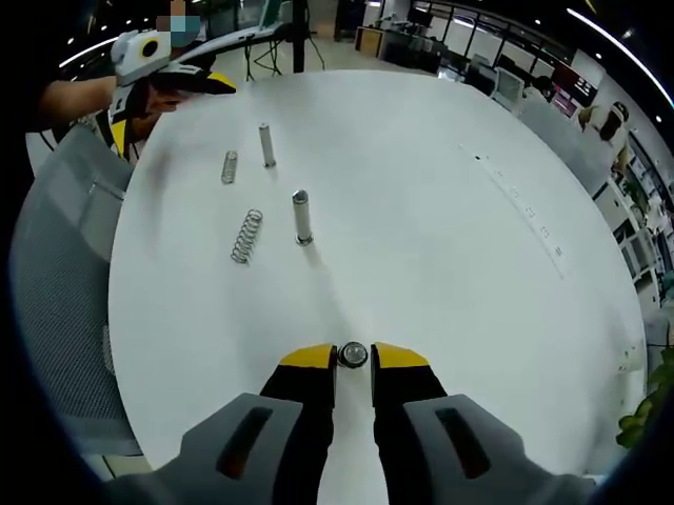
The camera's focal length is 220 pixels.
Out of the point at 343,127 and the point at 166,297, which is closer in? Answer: the point at 166,297
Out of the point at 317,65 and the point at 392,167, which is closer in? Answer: the point at 392,167
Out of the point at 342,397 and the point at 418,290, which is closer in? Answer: the point at 342,397
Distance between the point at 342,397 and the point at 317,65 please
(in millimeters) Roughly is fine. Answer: approx. 4050 millimetres
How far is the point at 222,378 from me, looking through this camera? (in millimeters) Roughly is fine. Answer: approx. 133 millimetres
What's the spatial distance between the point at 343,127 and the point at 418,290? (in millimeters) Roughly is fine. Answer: approx. 269 millimetres
